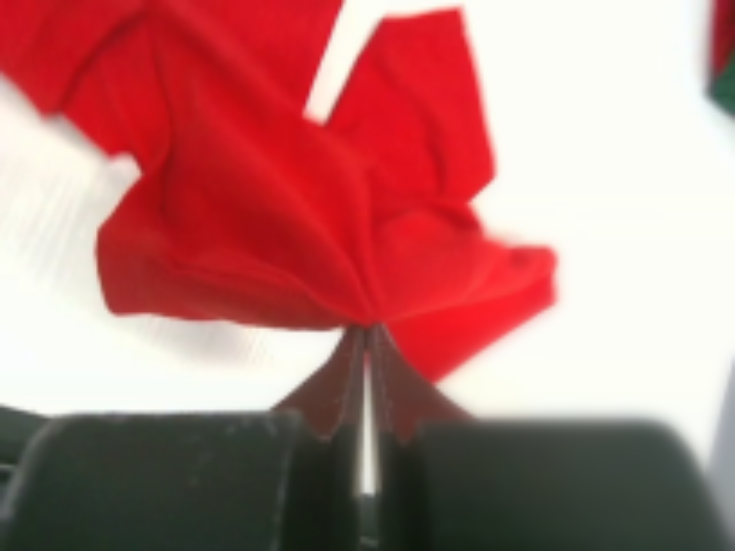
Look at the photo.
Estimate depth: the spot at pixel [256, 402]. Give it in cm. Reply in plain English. In this image, the depth of the spot at pixel [256, 402] is roughly 29.5 cm.
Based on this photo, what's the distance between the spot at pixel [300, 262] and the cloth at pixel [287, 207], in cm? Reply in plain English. Taking depth into account, the spot at pixel [300, 262] and the cloth at pixel [287, 207] are 3.3 cm apart.
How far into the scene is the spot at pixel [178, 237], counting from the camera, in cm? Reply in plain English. The spot at pixel [178, 237] sits 25.8 cm from the camera.
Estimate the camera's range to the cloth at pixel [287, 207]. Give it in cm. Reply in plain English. The cloth at pixel [287, 207] is at a depth of 26.0 cm.
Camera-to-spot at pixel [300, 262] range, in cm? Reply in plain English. The camera is separated from the spot at pixel [300, 262] by 26.0 cm.
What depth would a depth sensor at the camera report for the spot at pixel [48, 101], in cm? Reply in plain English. From the look of it, the spot at pixel [48, 101] is 25.0 cm from the camera.
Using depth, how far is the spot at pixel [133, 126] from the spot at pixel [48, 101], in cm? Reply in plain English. A straight line from the spot at pixel [133, 126] to the spot at pixel [48, 101] would be 4.6 cm long.
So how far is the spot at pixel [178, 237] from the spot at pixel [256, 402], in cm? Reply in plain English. The 3D distance between the spot at pixel [178, 237] and the spot at pixel [256, 402] comes to 11.7 cm.
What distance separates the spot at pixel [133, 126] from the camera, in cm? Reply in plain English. The distance from the camera to the spot at pixel [133, 126] is 25.8 cm.
